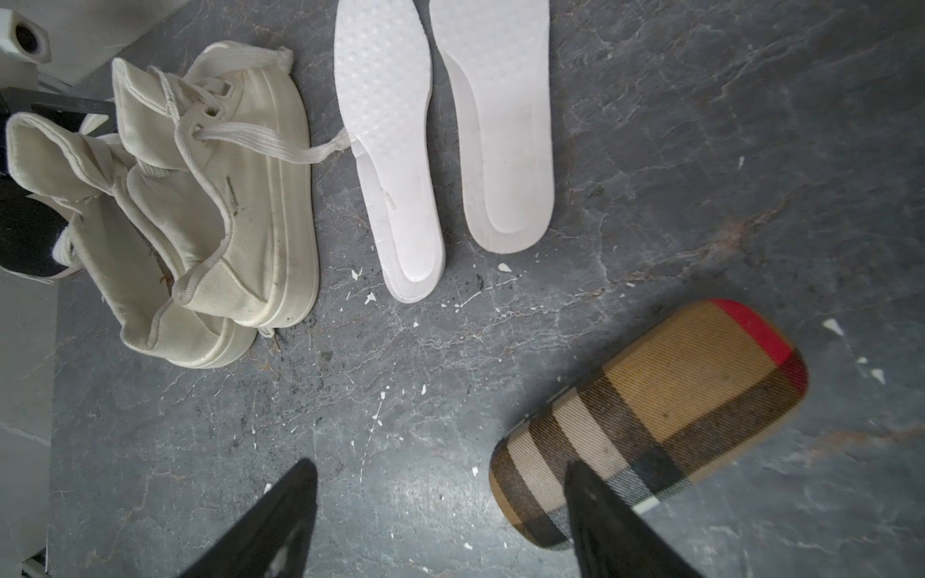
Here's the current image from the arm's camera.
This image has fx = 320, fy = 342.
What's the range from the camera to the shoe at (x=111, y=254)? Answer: 264mm.
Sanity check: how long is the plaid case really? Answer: 156mm.
